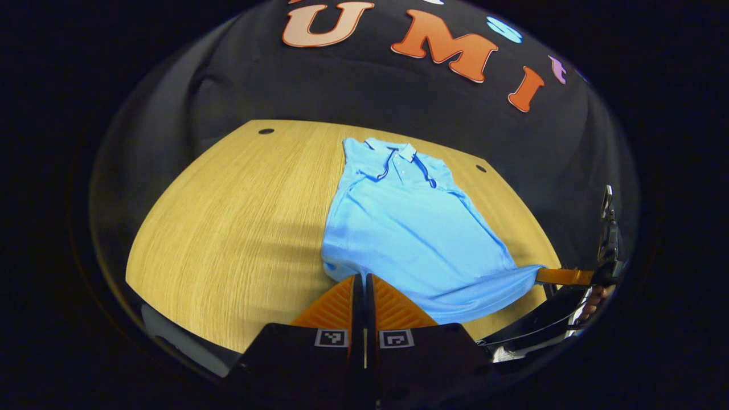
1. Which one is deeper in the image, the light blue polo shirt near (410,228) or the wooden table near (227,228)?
The light blue polo shirt
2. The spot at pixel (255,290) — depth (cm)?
18.0 cm
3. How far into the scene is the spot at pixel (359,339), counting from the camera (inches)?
2.6 in
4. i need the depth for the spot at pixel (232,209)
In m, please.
0.263 m
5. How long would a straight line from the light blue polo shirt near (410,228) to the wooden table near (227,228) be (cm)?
31.2 cm
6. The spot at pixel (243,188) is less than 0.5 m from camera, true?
Yep
